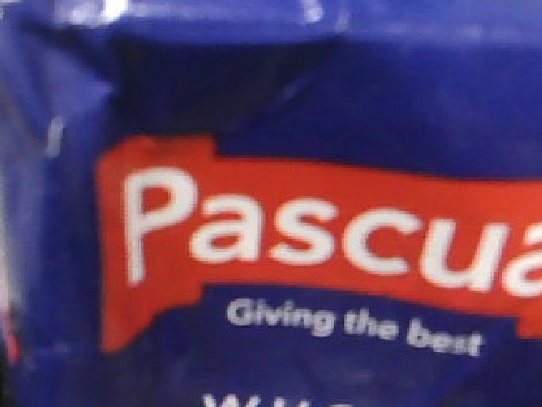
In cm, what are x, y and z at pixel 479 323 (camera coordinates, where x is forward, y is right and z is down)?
(7.8, 2.0, 1.2)

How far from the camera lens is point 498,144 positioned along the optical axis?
67 mm

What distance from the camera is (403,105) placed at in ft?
0.208

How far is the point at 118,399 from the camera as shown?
0.077m

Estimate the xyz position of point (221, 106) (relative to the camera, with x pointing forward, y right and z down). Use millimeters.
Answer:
(61, -4, -8)

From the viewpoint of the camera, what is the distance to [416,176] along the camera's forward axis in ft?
0.223

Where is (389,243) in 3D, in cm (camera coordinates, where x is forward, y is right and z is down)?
(7.2, 1.1, 0.4)

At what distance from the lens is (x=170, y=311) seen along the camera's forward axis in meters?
0.075

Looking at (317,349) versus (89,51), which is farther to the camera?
(317,349)

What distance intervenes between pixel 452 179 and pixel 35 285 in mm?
37

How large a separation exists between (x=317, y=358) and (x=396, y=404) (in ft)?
0.037

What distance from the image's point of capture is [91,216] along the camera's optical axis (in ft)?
0.212

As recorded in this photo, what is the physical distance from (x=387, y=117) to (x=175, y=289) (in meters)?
0.026

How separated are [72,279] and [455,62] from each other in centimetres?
3.7

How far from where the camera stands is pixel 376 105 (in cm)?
6.3

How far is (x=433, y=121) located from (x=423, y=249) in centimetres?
1.4

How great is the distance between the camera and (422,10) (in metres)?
0.062

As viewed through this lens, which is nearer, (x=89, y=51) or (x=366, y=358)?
(x=89, y=51)

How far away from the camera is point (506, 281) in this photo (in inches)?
2.96
